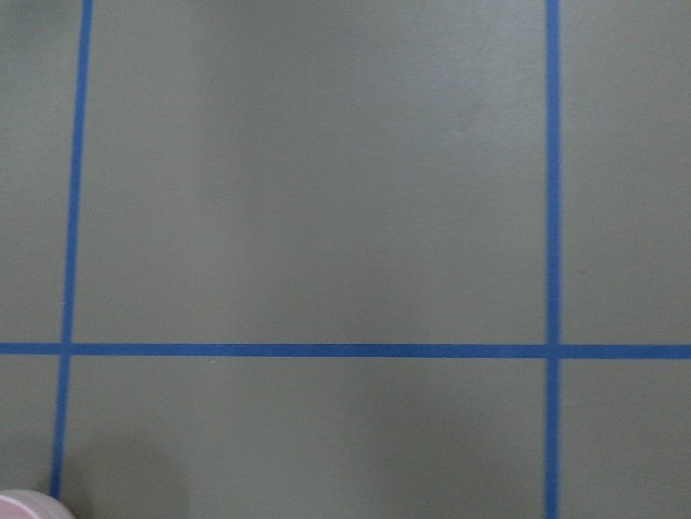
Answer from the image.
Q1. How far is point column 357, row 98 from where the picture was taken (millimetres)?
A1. Approx. 402 millimetres

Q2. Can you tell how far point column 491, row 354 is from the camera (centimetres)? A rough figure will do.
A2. Approx. 37 centimetres

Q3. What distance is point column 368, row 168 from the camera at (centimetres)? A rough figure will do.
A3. Approx. 40 centimetres

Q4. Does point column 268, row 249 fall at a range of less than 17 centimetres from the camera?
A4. No

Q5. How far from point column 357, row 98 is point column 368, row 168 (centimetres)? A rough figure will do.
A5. Approx. 6 centimetres

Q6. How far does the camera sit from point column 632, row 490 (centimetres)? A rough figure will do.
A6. Approx. 35 centimetres

